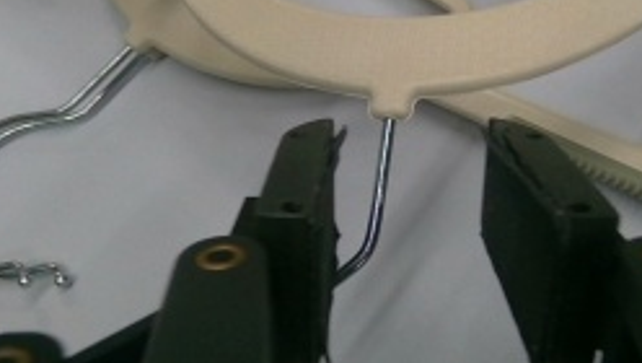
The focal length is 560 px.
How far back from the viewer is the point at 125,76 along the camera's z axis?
0.178m

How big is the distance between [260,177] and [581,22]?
0.094 metres

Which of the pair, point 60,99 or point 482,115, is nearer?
point 482,115

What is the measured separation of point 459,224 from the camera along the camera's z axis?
0.151m

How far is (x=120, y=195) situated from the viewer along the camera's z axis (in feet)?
0.543

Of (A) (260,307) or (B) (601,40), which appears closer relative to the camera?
(A) (260,307)

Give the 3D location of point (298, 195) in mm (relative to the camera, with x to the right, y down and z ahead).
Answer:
(-3, 2, 82)

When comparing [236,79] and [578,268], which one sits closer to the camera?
[578,268]

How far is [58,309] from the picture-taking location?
0.157 m

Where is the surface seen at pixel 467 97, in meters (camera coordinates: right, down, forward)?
(0.041, -0.024, 0.156)

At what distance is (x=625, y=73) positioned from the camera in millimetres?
158

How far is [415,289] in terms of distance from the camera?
14.8cm

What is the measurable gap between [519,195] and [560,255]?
15 mm

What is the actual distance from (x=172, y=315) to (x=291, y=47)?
0.160 ft

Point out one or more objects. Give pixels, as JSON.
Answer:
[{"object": "wire hook", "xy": [379, 200]}]

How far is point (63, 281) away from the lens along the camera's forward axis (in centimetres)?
15.8

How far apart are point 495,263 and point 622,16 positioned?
0.180ft

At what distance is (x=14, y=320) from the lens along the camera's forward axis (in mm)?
158
